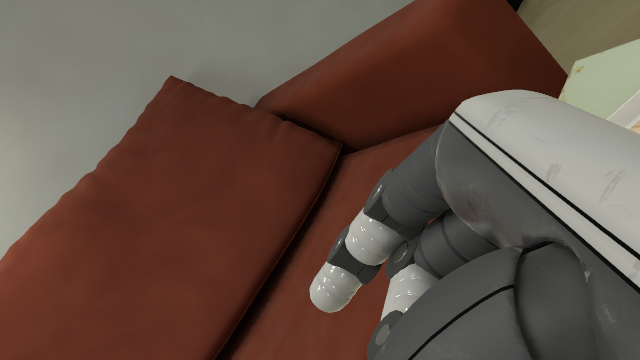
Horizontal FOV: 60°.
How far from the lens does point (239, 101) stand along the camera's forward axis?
1.75m

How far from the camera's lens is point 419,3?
1.04m

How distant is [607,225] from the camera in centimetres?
9.3

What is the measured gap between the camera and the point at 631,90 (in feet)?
2.58

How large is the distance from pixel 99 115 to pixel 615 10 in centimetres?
163.0

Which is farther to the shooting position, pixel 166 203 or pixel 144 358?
pixel 166 203

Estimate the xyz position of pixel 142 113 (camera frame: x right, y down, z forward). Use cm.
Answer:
(-46.6, -17.4, 146.4)

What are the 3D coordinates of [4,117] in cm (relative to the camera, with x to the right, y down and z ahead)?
(-81.4, -16.1, 144.0)

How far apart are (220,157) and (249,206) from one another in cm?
15.9

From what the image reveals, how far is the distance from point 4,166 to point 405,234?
146.9 cm

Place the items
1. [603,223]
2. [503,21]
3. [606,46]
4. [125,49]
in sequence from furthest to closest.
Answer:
[606,46], [125,49], [503,21], [603,223]

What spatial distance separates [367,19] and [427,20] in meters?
1.13

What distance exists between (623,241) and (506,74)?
3.078 ft

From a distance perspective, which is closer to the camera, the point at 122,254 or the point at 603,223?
the point at 603,223

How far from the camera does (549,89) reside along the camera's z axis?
3.348 feet

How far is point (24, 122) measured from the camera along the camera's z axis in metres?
1.46

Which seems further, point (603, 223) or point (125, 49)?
point (125, 49)

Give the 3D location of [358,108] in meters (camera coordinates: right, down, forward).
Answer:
(0.084, -0.157, 1.223)

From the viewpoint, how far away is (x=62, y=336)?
111.3 cm

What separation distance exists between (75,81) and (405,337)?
1606 millimetres

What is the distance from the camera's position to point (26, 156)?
57.29 inches

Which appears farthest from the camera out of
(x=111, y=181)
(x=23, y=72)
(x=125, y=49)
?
(x=125, y=49)

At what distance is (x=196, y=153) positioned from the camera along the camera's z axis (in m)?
1.30
